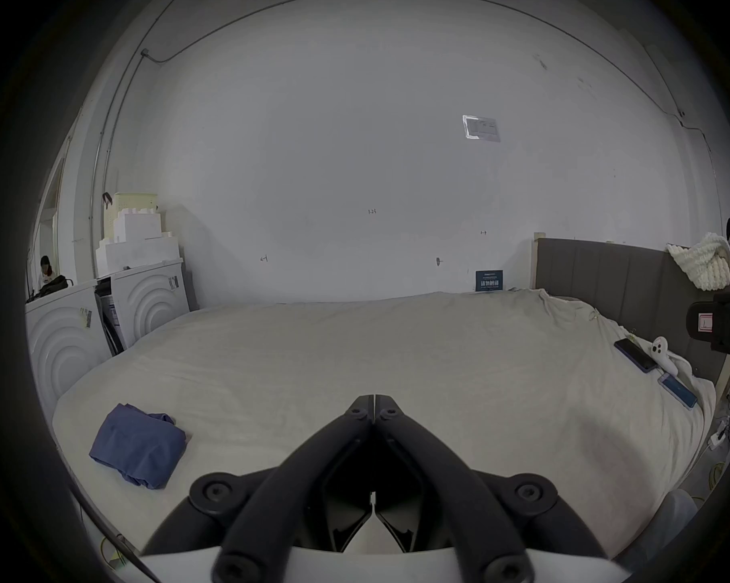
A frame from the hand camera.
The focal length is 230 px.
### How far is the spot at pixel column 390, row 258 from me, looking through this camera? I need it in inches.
47.2 in from the camera.

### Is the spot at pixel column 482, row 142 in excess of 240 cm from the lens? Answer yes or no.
No.

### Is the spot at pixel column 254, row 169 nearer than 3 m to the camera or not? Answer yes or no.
Yes.

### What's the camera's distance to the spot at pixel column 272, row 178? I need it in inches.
Maybe 45.0 in.

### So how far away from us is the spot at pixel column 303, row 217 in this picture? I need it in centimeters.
The spot at pixel column 303, row 217 sits about 118.2 cm away.

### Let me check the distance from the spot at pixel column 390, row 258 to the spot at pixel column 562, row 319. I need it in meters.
~0.864 m

